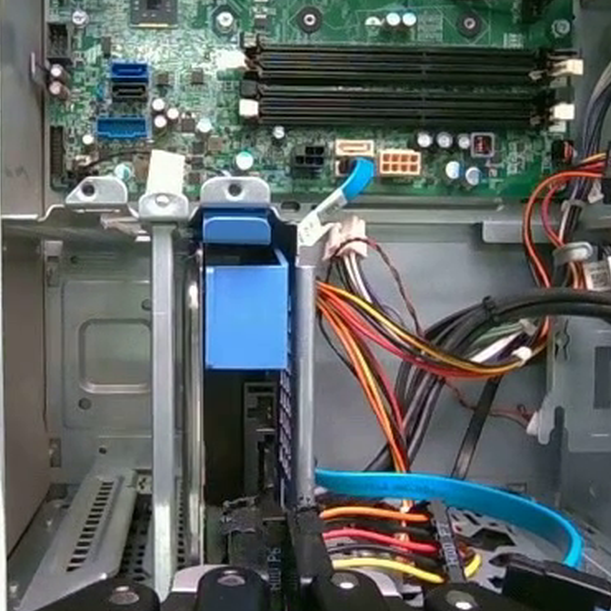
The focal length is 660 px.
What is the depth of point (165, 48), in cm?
30.3
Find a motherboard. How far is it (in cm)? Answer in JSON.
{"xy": [274, 33], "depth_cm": 30.4}
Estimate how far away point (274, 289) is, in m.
0.167
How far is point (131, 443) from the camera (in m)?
0.323
